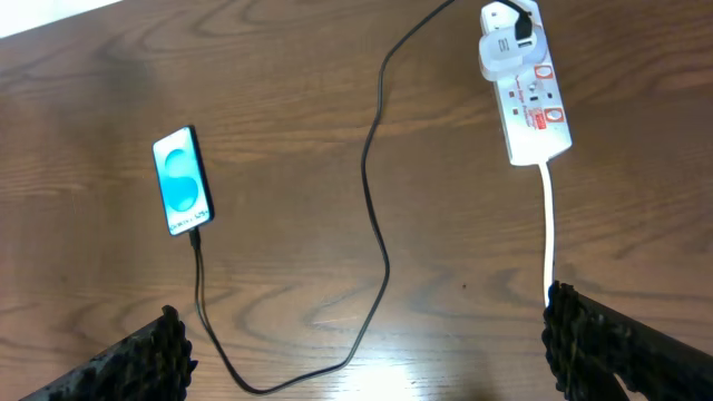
Input: How far apart, point to point, are the surface at [201, 310] and the surface at [406, 100], in centimeters?
Output: about 40.1 centimeters
Input: Given the surface at [132, 41] and the surface at [447, 77], return the one closer to the camera.
Output: the surface at [447, 77]
Input: Pick the farther one: the surface at [56, 120] or the surface at [412, 208].
Output: the surface at [56, 120]
Input: Along the viewing direction, how far away is the surface at [406, 100], in centimeters?
Output: about 47.8 centimeters
Input: Please give distance of the surface at [56, 120] from the surface at [447, 77]. Give it in centimeters.
Output: about 68.1 centimeters
